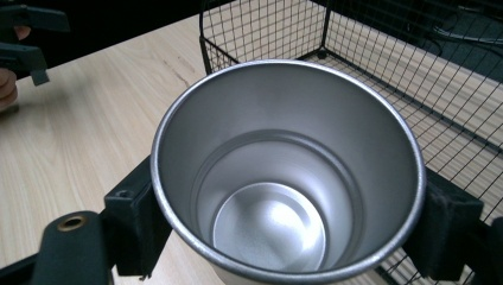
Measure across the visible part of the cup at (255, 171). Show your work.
Actual size ≈ 6.8 cm
Endpoints: (151, 171), (425, 171)
Size in pixels = 425 - 151 = 274 px
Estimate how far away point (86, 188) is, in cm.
28.3
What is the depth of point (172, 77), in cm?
40.2
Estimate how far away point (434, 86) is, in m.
0.351
